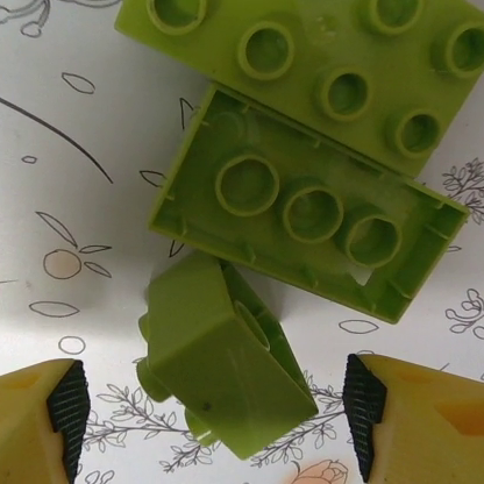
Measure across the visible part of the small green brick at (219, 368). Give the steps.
Physical size ≈ 4.3 cm
Endpoints: (157, 276), (270, 443)
Apparent size = sqrt((270 - 157)^2 + (443 - 276)^2) = 202 px
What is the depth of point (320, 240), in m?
0.092
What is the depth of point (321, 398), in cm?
12.9
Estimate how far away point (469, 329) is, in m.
0.128
